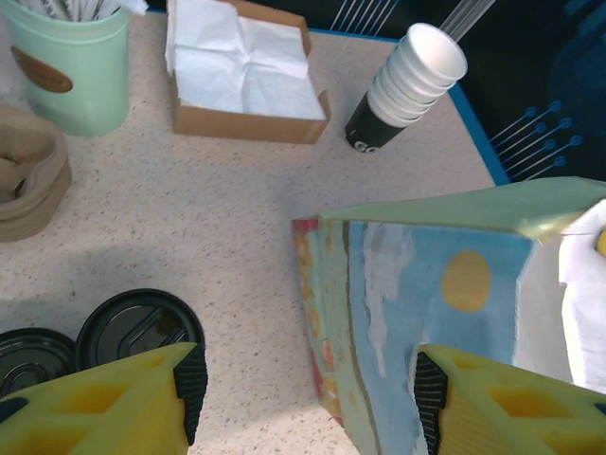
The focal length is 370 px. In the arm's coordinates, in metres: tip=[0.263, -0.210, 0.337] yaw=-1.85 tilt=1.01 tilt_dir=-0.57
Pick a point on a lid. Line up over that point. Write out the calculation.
Lid: pixel (139, 321)
Going straight down, the gripper lands at: (170, 399)
Gap right in the picture ≈ -0.042 m
Gap up in the picture ≈ 0.047 m
Picture right, in the arm's axes = (cos(yaw), sin(yaw)) = (cos(-1.85), sin(-1.85)) = (-0.276, -0.961)
Picture up, in the arm's axes = (-sin(yaw), cos(yaw)) = (0.961, -0.276)
Move = gap right × picture right + gap up × picture up = -0.042 × (-0.276, -0.961) + 0.047 × (0.961, -0.276) = (0.057, 0.027) m
Target = tip + move = (0.263, -0.210) + (0.057, 0.027) = (0.320, -0.183) m
Distance to move = √(0.057² + 0.027²) = 0.063 m
Lined up to begin with (within 0.02 m)? 0.063 ≥ 0.02, so no
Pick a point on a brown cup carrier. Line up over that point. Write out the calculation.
Brown cup carrier: pixel (34, 165)
Going straight down, the gripper lands at: (170, 399)
Gap right in the picture ≈ -0.161 m
Gap up in the picture ≈ 0.192 m
Picture right, in the arm's axes = (cos(yaw), sin(yaw)) = (cos(-1.85), sin(-1.85)) = (-0.276, -0.961)
Picture up, in the arm's axes = (-sin(yaw), cos(yaw)) = (0.961, -0.276)
Move = gap right × picture right + gap up × picture up = -0.161 × (-0.276, -0.961) + 0.192 × (0.961, -0.276) = (0.229, 0.102) m
Target = tip + move = (0.263, -0.210) + (0.229, 0.102) = (0.492, -0.108) m
Distance to move = √(0.229² + 0.102²) = 0.251 m
Lined up to begin with (within 0.02 m)? 0.251 ≥ 0.02, so no
